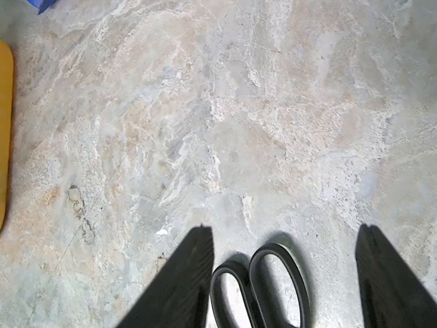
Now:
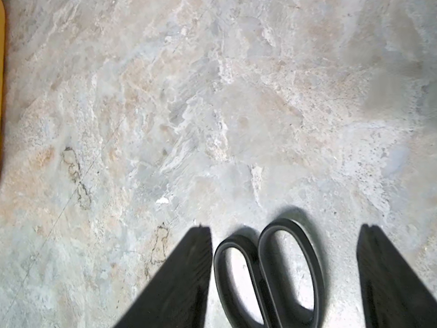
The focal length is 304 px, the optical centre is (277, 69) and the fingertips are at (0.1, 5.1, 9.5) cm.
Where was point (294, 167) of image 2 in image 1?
[279, 195]
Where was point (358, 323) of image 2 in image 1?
out of view
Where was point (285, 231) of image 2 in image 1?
[273, 254]
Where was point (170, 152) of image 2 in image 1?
[168, 186]
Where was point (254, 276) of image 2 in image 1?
[246, 298]
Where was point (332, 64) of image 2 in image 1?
[309, 101]
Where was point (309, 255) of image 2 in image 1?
[295, 276]
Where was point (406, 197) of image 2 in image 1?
[377, 218]
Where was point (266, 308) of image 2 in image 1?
out of view
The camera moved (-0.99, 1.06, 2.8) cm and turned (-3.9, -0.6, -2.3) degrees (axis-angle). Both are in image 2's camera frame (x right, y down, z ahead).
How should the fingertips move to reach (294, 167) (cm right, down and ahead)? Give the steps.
Match in image 1: (279, 195)
Lens distortion: small
Without the rotation = (279, 195) rotated by (3.9, 0.6, 2.3) degrees = (278, 171)
Shift in x = 278 - 294 = -16 px
Pixels from centre = 278 - 277 = 1 px
Depth = (focal length * move right - pixels from centre * move ahead) / shift = (304 * (-0.99) - 1 * 2.8) / (-16) = (-300.96 - 2.8) / (-16) = -303.76 / (-16) = 19.0 cm
Right of the camera ~ 1.1 cm
Down from the camera ~ 5.7 cm
From the fingertips = (right, down, depth) - fingertips = (1.1, 5.7, 19.0) - (0.1, 5.1, 9.5) = (1.0, 0.6, 9.5) cm
Between the fingers? no
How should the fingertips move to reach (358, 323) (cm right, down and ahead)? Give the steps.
Match in image 1: out of view, so can't triangulate
Estimated depth ~ 17.1 cm
Right of the camera ~ 4.5 cm
Down from the camera ~ 13.3 cm
From the fingertips = (right, down, depth) - fingertips = (4.5, 13.3, 17.1) - (0.1, 5.1, 9.5) = (4.4, 8.2, 7.6) cm
Between the fingers? no
